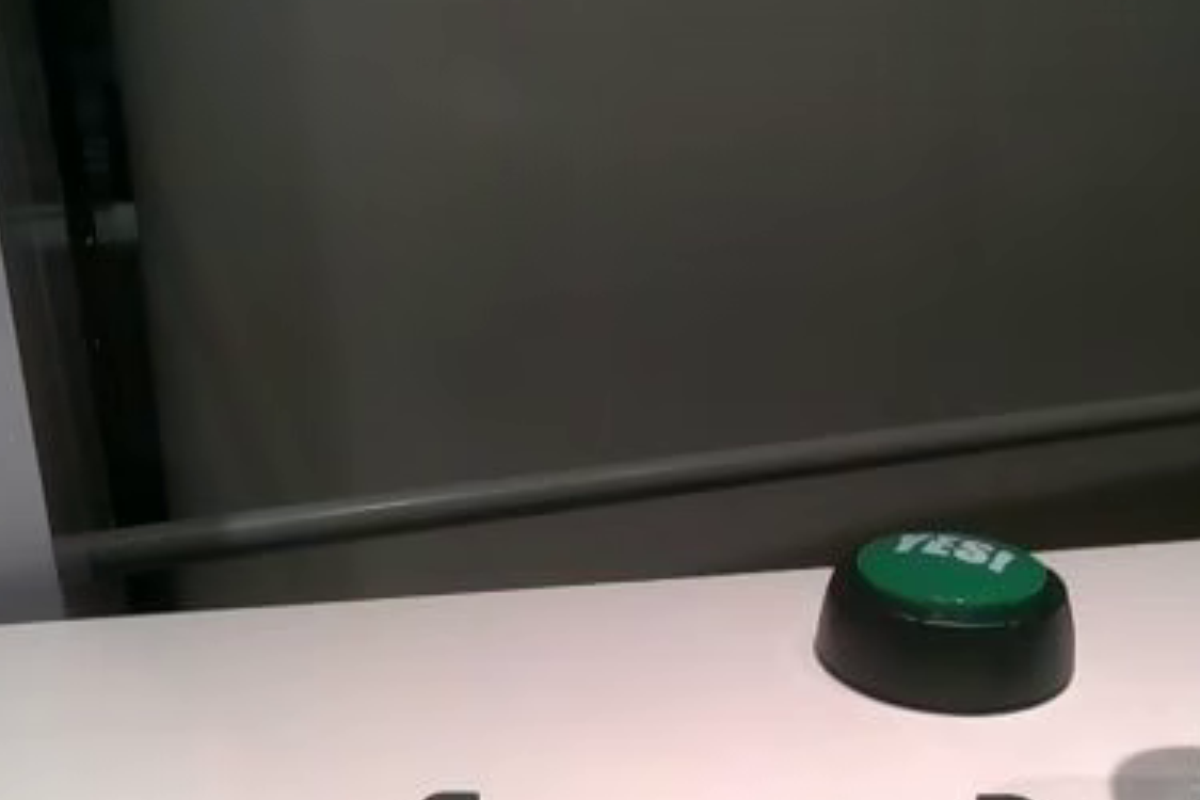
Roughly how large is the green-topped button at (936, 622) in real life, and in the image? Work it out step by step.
True size ~ 8.0 cm
Edges: (820, 622), (1070, 622)
Apparent size = 1070 - 820 = 250 px
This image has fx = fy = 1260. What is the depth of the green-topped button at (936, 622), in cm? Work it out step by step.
Distance from the camera = focal length * true size / apparent size = 1260 * 8.0 / 250 = 40.3 cm
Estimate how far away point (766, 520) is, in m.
0.966
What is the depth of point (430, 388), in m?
0.868
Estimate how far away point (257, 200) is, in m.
0.791
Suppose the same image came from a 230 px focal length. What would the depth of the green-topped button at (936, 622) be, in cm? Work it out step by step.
Distance from the camera = focal length * true size / apparent size = 230 * 8.0 / 250 = 7.4 cm
